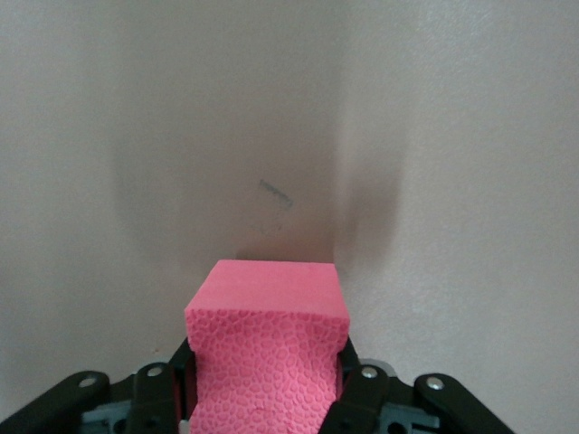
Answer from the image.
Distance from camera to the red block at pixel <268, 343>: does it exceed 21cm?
No
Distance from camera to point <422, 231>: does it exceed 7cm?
Yes
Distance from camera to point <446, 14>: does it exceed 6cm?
Yes
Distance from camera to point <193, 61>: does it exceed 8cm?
Yes
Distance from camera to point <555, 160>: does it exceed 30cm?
No
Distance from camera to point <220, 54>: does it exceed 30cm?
No
